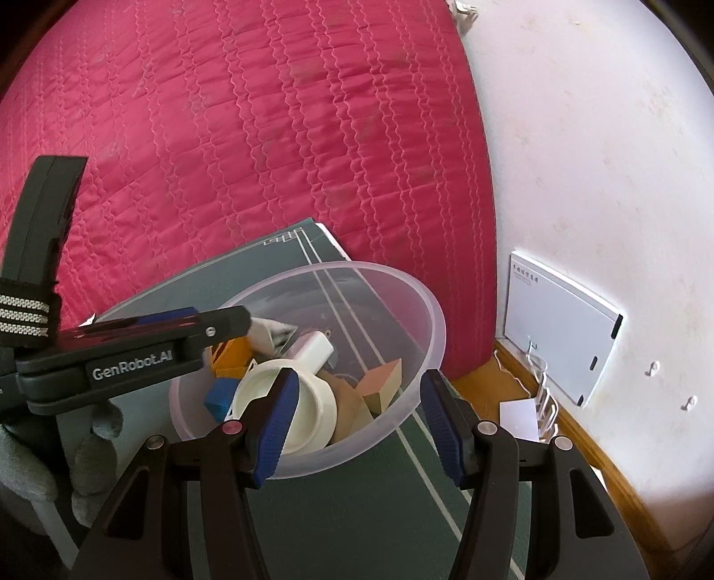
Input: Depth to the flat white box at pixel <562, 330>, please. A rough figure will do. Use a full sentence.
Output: The picture puts the flat white box at pixel <562, 330> at a depth of 59 centimeters.
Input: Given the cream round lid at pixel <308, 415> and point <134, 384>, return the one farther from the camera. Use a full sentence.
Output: In terms of distance to the camera, between the cream round lid at pixel <308, 415> and point <134, 384> the larger belongs to the cream round lid at pixel <308, 415>.
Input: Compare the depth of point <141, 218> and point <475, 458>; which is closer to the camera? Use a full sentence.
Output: Weighing point <141, 218> against point <475, 458> for camera distance, the nearer is point <475, 458>.
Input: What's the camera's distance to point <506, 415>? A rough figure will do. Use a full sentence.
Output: The picture puts point <506, 415> at a depth of 78 centimeters.
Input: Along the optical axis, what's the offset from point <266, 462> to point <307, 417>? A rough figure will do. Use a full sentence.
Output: Point <307, 417> is farther from the camera than point <266, 462> by 7 centimeters.
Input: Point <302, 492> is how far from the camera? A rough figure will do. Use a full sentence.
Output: Point <302, 492> is at a depth of 13 centimeters.
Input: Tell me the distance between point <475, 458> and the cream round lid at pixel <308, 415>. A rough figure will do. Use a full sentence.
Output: The cream round lid at pixel <308, 415> lies at a distance from point <475, 458> of about 10 centimeters.
